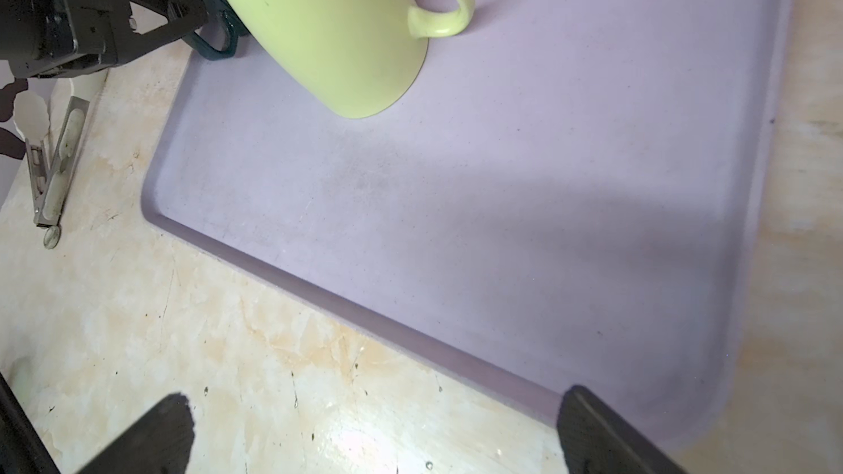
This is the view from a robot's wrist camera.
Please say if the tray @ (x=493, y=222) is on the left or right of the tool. right
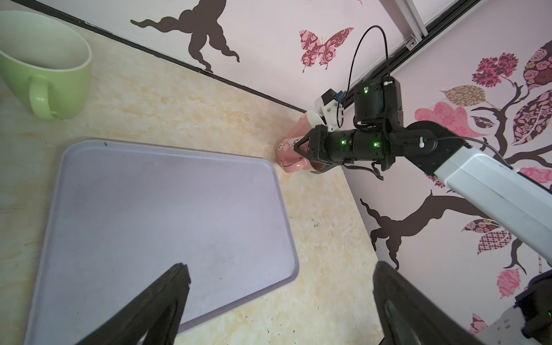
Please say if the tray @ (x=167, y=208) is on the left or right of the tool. left
